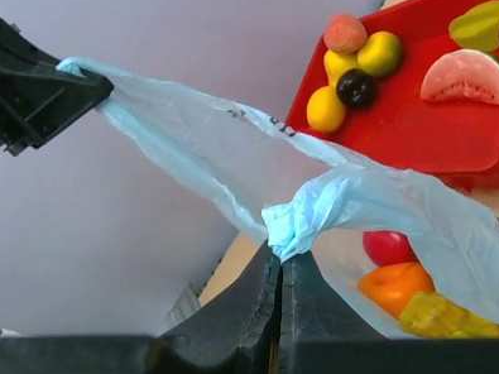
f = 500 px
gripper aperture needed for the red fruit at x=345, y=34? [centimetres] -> Around 6.1 centimetres across.
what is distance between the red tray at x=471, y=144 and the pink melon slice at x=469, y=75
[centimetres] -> 9.2 centimetres
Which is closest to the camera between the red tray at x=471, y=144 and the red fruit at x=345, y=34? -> It's the red tray.
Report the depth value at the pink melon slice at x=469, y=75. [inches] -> 25.0 inches from the camera.
